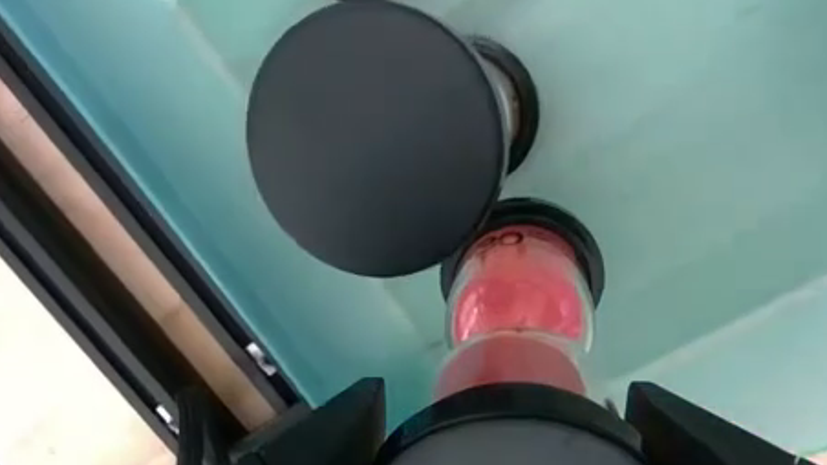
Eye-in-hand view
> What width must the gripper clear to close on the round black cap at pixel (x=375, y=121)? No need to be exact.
5 cm
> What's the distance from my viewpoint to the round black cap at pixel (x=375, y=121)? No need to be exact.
10 cm
